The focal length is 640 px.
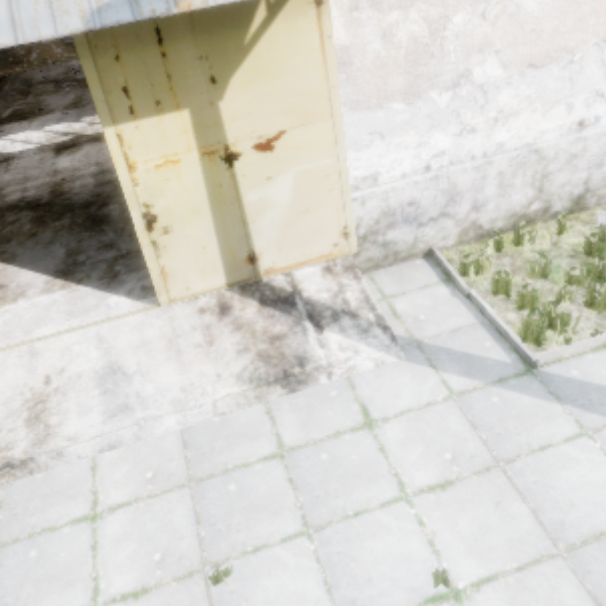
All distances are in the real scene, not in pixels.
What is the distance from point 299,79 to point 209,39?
3.86ft

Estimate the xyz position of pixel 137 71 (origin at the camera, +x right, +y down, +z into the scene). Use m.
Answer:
(-1.85, -2.60, 6.97)

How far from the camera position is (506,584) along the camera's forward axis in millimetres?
5604

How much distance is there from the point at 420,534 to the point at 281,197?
4393 mm

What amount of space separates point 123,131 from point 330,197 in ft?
9.20

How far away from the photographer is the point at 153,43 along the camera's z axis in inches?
270

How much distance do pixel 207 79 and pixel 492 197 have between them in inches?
178

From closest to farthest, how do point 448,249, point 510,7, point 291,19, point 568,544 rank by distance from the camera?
point 568,544 → point 291,19 → point 510,7 → point 448,249

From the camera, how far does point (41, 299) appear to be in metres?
9.36

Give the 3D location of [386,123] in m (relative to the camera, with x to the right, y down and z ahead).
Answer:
(1.08, -2.36, 8.18)

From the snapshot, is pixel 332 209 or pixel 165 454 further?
pixel 332 209

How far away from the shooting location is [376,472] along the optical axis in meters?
6.68

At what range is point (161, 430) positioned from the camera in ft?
24.7

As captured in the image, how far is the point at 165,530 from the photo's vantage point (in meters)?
6.50

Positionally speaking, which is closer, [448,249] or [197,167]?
[197,167]

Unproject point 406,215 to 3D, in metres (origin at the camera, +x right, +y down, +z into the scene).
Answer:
(1.47, -1.28, 9.08)

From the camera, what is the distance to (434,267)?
9.32 metres

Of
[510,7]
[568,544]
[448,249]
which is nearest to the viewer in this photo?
[568,544]

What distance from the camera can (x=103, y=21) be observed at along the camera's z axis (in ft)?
17.0

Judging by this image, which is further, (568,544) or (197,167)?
(197,167)

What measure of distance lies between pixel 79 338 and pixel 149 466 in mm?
2300

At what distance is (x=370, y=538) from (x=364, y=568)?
0.29m

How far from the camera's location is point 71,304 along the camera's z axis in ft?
30.1
